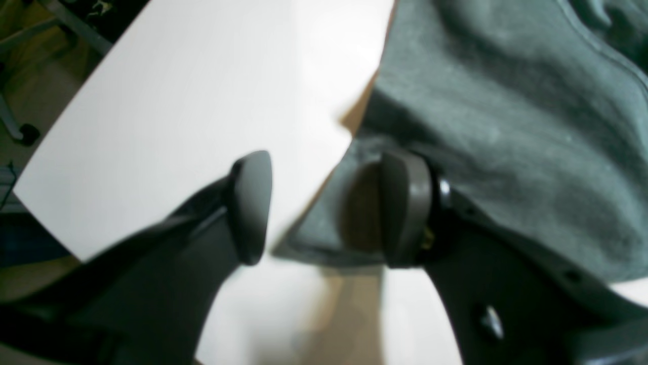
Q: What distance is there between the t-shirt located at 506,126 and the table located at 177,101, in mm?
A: 147 millimetres
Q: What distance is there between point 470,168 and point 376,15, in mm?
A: 86 millimetres
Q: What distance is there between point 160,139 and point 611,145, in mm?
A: 195 millimetres
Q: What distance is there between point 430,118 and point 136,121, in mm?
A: 133 millimetres
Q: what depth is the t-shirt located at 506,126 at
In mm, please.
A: 114 millimetres
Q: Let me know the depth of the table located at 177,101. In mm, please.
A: 129 millimetres
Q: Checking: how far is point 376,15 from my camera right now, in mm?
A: 134 millimetres
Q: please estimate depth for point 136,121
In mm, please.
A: 128 millimetres
